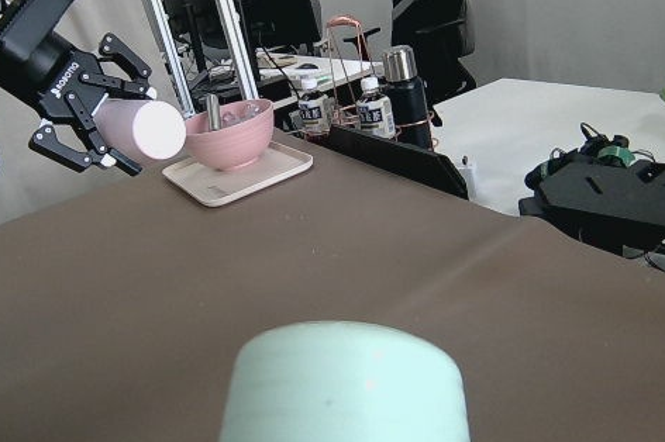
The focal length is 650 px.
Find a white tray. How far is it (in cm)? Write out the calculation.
Location: (212, 187)
Endpoints: (179, 186), (312, 161)
Size in the image = sqrt((312 - 179)^2 + (186 - 161)^2) = 135 px
Actual size ≈ 26.3 cm
Distance from the camera = focal length * actual size / size in the image = 650 * 26.3 / 135 = 126.6 cm
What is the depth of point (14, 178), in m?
1.863
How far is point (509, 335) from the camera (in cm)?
59.6
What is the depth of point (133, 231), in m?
1.097
